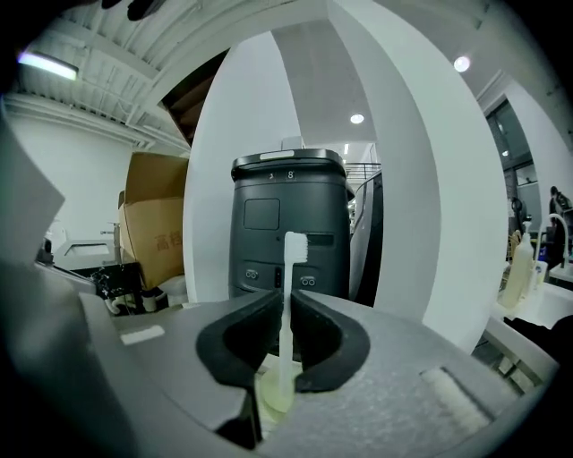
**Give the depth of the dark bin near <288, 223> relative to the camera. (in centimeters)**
Estimated at 49.1 centimeters.

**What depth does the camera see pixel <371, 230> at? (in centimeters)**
About 63.3 centimeters.

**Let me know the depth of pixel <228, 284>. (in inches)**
Its depth is about 23.5 inches.

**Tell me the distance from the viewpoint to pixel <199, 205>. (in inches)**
Estimated at 23.1 inches.

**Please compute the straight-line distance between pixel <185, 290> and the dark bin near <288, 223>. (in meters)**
About 0.879 meters apart.

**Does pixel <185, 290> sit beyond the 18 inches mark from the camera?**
Yep

